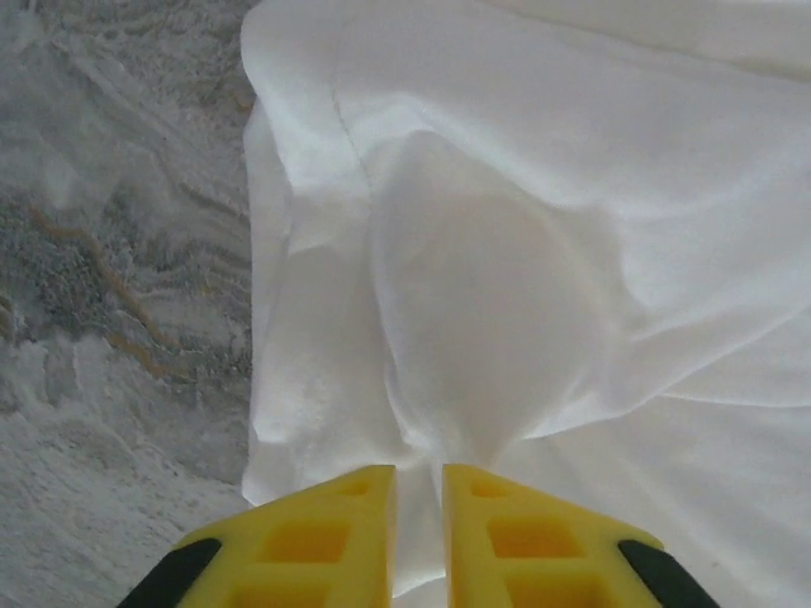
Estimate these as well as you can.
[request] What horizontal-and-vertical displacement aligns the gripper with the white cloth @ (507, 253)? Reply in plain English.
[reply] I'd say 2.4 cm to the right and 2.5 cm up.
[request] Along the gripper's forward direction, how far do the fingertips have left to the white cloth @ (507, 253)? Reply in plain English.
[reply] The white cloth @ (507, 253) is 6.1 cm ahead.
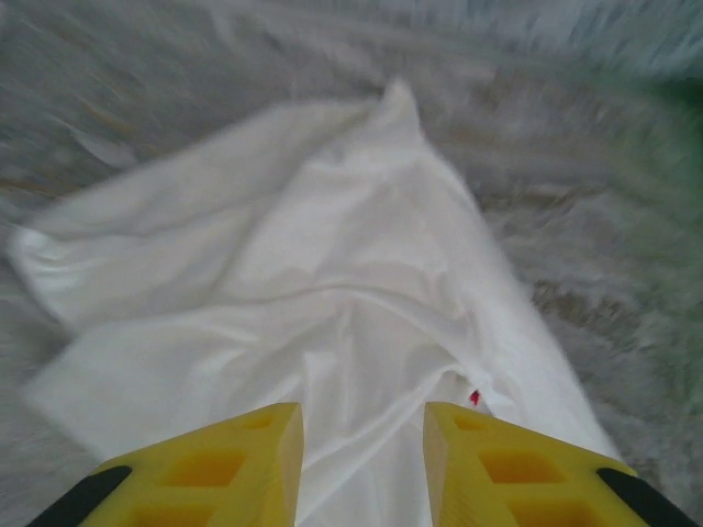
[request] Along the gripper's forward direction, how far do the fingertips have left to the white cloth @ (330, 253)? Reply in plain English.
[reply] The white cloth @ (330, 253) is 17.6 cm ahead.
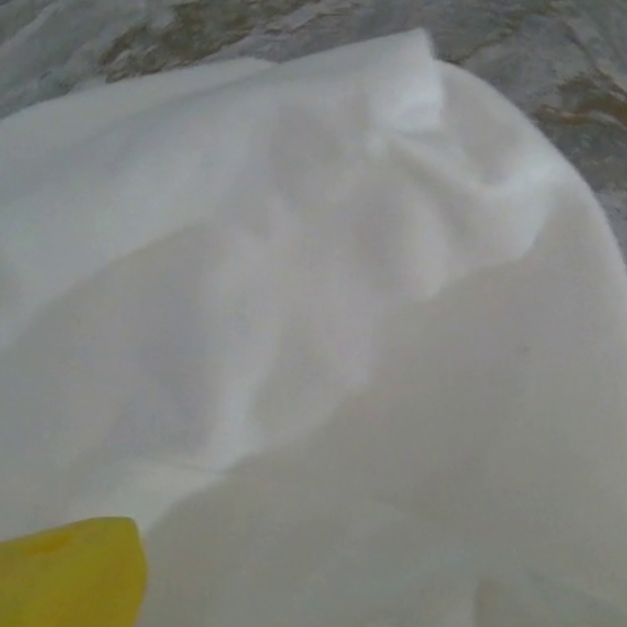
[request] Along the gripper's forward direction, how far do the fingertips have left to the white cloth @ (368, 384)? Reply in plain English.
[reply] The white cloth @ (368, 384) is 6.3 cm ahead.
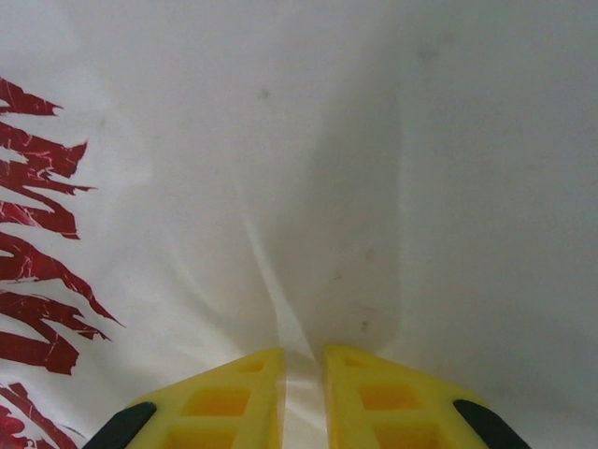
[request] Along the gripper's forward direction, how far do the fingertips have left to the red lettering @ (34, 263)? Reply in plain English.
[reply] The red lettering @ (34, 263) is 3.9 cm ahead.
